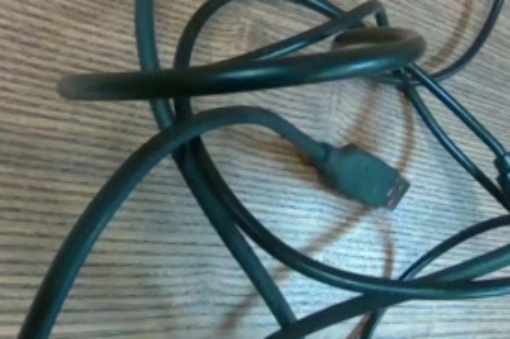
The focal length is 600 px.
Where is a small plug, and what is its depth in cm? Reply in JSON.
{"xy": [368, 180], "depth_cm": 19.2}
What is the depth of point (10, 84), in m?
0.131
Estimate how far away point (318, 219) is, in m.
0.191
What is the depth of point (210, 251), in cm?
16.7
